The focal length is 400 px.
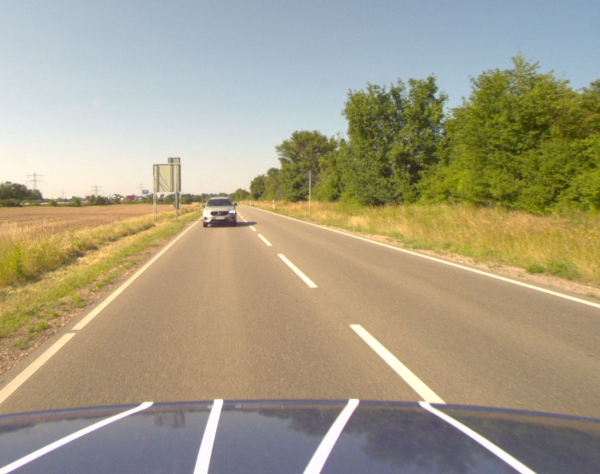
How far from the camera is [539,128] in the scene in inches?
551

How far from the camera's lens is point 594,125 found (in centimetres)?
1140

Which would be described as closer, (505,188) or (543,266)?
(543,266)

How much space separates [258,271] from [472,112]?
34.5 ft

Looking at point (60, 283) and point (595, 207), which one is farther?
point (595, 207)

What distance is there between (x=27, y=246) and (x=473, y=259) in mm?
11161

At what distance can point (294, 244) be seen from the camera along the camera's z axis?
14.1 m

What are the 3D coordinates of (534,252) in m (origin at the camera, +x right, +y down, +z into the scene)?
(4.51, 0.25, 9.21)

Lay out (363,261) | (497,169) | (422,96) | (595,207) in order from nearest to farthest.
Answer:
(363,261) < (595,207) < (497,169) < (422,96)

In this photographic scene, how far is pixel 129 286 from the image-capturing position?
7.47 m

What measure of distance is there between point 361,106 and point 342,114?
1.09m

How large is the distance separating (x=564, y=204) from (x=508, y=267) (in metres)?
4.72

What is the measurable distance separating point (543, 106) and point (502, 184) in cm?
267

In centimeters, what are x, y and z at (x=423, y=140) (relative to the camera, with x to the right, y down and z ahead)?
(617, -516, 2248)

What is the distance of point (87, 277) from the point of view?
8.57 metres

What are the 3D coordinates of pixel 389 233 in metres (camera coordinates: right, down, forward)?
(3.03, -0.18, 15.66)

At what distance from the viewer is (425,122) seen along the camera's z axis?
23.1m

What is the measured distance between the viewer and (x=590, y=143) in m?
12.2

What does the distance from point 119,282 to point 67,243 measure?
22.9ft

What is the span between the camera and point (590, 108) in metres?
11.8

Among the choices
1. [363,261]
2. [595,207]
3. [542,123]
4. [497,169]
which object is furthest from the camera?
[497,169]

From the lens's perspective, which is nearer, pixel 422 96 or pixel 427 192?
pixel 427 192

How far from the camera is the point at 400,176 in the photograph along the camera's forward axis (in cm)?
2244
